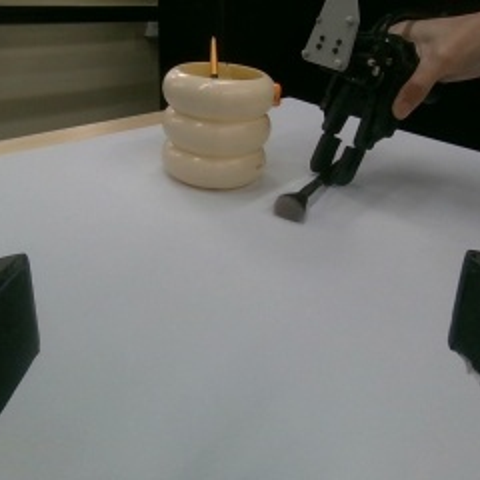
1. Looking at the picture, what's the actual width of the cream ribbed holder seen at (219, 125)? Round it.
About 10 centimeters, judging by the image.
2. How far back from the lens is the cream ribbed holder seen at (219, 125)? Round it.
Depth: 37 centimeters.
